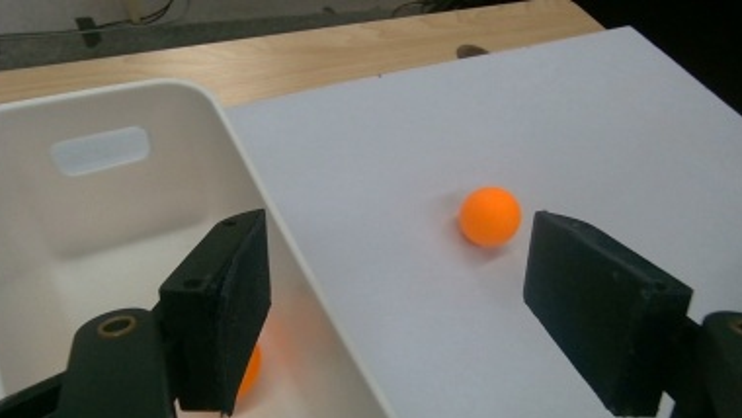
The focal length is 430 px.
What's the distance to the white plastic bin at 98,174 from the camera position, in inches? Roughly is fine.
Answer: 8 inches
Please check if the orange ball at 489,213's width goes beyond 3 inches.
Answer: no
